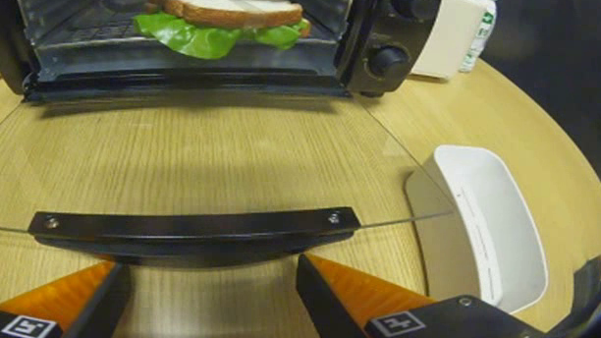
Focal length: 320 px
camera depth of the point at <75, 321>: 75 mm
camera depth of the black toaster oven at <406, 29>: 237 mm
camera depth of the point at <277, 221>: 161 mm
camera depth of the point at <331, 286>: 125 mm
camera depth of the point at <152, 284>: 150 mm
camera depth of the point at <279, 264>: 177 mm
